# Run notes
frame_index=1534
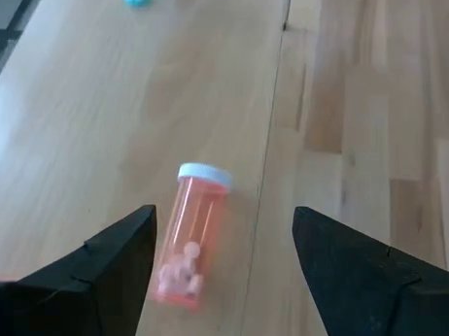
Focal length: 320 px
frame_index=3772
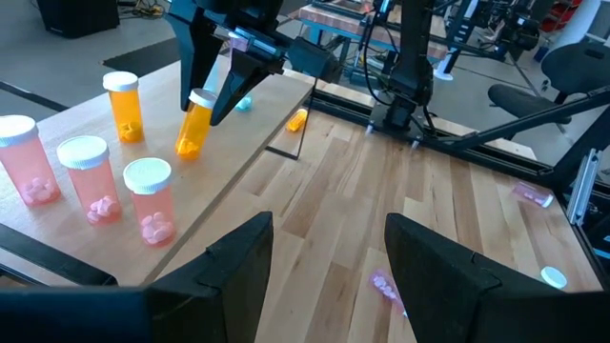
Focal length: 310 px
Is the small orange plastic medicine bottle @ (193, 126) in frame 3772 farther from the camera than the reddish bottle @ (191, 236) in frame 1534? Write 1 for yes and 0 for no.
1

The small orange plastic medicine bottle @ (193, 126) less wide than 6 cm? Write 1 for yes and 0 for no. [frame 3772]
1

